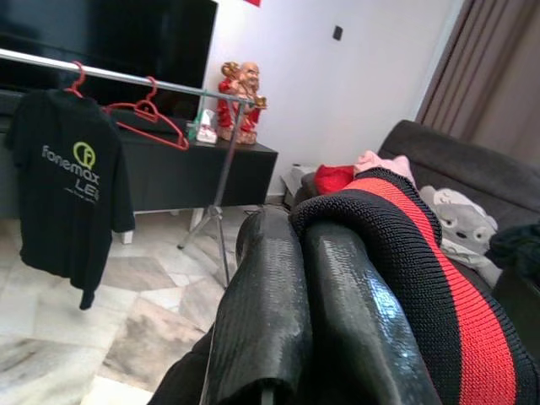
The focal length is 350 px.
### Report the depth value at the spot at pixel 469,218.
1372 mm

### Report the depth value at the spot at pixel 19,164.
1015 mm

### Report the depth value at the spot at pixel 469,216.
1375 mm

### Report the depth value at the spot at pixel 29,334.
1043 mm

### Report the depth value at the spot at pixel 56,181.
1028 mm

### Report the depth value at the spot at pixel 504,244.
906 mm

